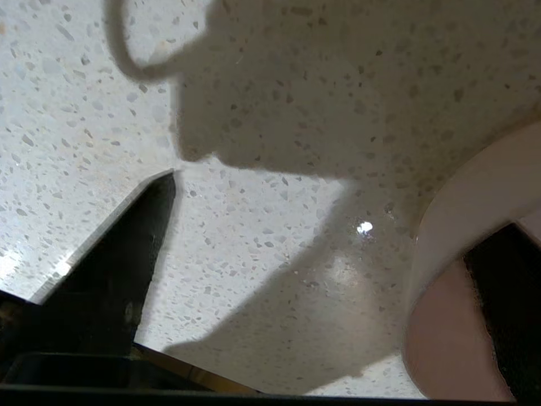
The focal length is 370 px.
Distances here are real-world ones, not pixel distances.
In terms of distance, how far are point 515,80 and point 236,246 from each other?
0.12m

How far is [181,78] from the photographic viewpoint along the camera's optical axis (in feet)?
0.40

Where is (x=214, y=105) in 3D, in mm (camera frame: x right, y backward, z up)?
(-19, -126, 33)

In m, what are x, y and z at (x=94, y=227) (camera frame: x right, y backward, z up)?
(-0.082, -0.170, -0.011)

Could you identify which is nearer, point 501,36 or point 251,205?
point 501,36

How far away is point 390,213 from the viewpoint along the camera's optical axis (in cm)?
14.4

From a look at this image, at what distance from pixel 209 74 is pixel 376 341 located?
160 mm

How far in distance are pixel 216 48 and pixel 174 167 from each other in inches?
1.96

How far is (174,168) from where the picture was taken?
14.4 centimetres

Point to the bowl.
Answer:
(506, 185)

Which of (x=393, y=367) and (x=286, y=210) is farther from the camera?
(x=393, y=367)

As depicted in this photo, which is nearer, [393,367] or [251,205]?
[251,205]

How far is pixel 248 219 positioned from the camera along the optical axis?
15.5cm

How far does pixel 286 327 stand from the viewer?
0.20 metres

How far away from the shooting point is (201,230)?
0.532ft

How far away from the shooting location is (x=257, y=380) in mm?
235

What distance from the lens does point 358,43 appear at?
4.26 inches

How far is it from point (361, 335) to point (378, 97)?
0.428 feet
